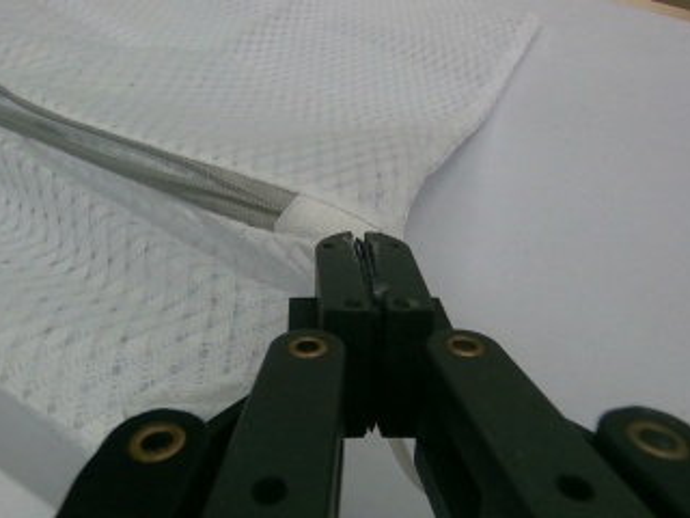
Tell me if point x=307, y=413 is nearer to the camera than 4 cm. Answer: No.
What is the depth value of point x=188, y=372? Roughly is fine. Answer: Roughly 13 cm.
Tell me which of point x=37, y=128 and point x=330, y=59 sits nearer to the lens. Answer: Point x=37, y=128, it seems.
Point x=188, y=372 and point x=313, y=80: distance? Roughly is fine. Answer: They're about 18 cm apart.
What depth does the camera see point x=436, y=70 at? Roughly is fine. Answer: Somewhere near 27 cm.
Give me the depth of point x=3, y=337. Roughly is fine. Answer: 13 cm from the camera.
